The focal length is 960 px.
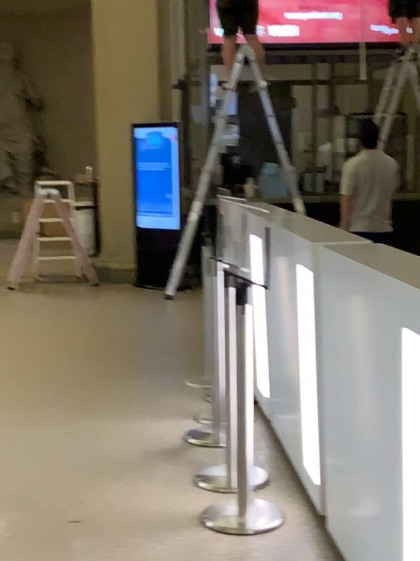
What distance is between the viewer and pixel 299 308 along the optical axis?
12.8ft

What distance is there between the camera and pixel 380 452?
277cm

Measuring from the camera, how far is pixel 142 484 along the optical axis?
169 inches

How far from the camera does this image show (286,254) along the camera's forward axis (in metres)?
4.07

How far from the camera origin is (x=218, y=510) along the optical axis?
398 centimetres

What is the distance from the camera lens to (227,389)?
426cm

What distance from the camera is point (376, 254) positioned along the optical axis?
290cm

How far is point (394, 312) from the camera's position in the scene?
2535 millimetres
